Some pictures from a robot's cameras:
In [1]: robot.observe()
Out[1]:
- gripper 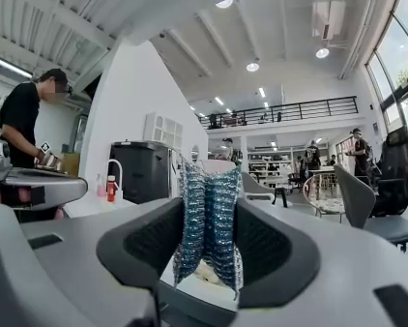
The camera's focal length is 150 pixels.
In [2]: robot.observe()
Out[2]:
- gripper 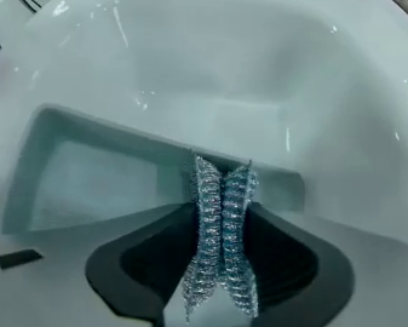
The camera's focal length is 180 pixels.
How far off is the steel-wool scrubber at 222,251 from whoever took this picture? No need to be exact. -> Close to 10 centimeters.
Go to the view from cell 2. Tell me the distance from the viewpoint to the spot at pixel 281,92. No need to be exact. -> Somewhere near 17 centimeters.
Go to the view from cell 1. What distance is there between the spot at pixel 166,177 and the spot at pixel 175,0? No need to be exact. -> Looks like 193 centimeters.
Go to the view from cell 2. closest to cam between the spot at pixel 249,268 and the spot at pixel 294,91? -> Should be the spot at pixel 249,268.
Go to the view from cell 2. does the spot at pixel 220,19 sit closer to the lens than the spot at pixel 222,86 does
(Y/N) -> Y
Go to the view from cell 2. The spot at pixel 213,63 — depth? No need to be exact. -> Maybe 16 centimeters.
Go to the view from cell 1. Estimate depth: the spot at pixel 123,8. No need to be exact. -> 102 centimeters or so.
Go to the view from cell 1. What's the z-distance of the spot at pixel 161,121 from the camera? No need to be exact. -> The camera is 306 centimeters from the spot at pixel 161,121.
